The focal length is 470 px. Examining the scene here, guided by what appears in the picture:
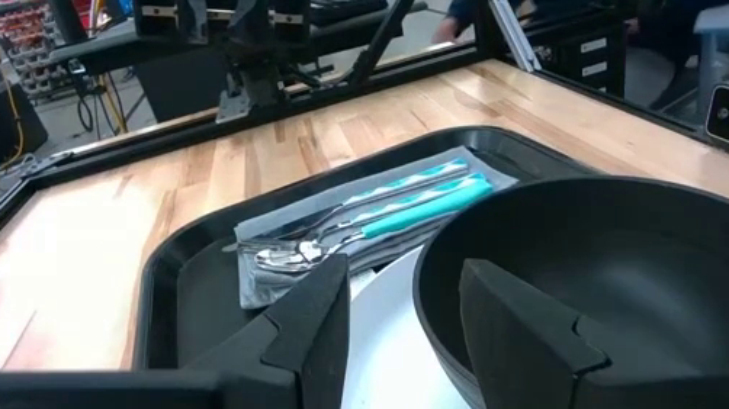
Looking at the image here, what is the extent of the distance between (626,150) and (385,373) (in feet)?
1.007

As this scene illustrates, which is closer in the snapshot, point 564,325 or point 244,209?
point 564,325

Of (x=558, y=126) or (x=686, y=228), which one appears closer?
(x=686, y=228)

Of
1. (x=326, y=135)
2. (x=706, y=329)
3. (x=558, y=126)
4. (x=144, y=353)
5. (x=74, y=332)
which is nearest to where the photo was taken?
(x=706, y=329)

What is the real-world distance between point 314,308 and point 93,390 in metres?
0.044

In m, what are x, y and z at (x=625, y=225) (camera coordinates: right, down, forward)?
(0.134, 0.011, 0.241)

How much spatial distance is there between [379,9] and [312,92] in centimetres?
36.2

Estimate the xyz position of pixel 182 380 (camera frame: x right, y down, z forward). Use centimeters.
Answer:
(-1.4, 1.3, 3.5)

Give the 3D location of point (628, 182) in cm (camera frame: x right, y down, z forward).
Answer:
(13.2, -1.1, 23.5)

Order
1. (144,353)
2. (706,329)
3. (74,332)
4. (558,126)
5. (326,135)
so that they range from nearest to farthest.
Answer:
(706,329) → (144,353) → (74,332) → (558,126) → (326,135)

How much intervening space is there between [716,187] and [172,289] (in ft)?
1.389

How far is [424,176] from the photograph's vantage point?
42.5 cm

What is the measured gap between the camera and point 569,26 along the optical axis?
0.730 m

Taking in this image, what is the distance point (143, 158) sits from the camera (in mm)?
699

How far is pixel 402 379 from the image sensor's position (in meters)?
0.254

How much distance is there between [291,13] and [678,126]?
0.411 m

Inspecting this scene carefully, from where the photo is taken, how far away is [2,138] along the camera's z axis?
3.447 metres

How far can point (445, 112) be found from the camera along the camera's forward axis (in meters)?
0.589

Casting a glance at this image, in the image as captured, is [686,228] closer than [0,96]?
Yes

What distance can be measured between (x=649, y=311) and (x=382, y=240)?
18.0 cm

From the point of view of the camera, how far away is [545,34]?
0.723 metres

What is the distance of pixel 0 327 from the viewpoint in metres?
0.401

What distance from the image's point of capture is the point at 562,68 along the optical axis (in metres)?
0.754
